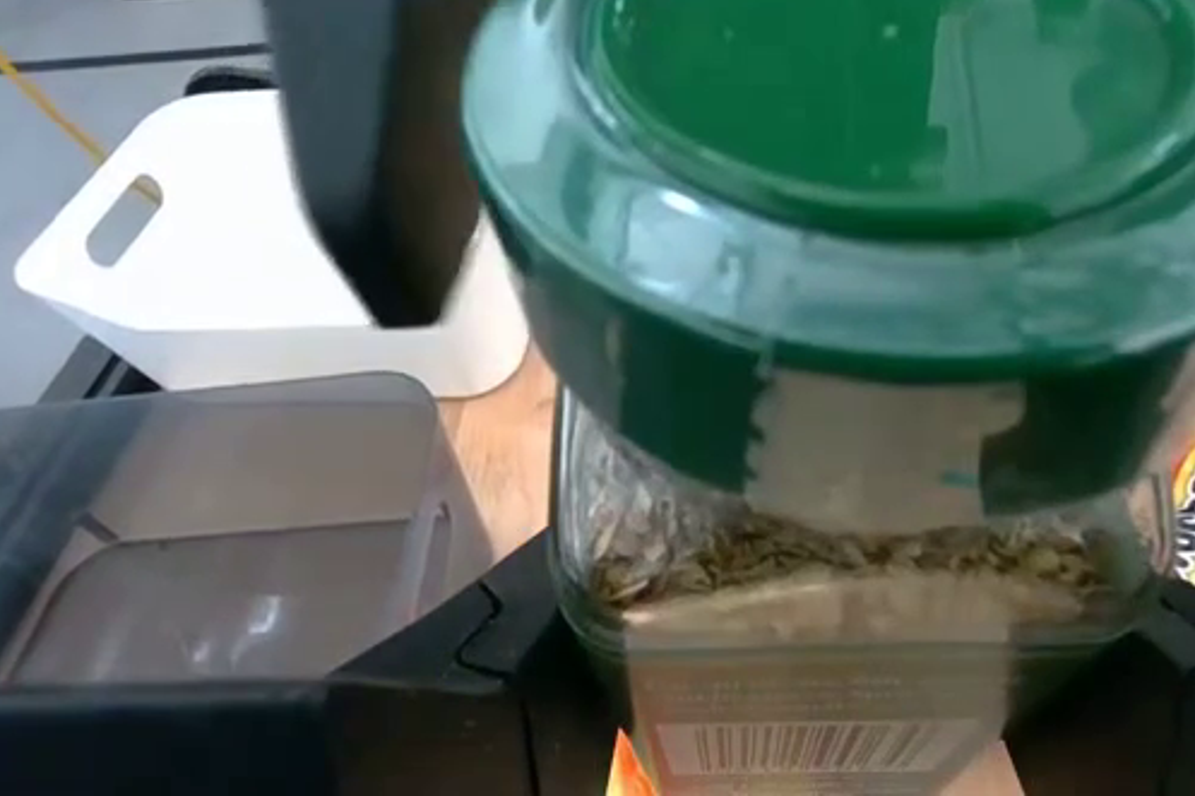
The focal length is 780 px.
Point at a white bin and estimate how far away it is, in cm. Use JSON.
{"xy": [220, 256], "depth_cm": 40.7}
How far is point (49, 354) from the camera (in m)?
1.639
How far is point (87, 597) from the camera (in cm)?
30.4
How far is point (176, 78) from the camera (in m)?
2.380
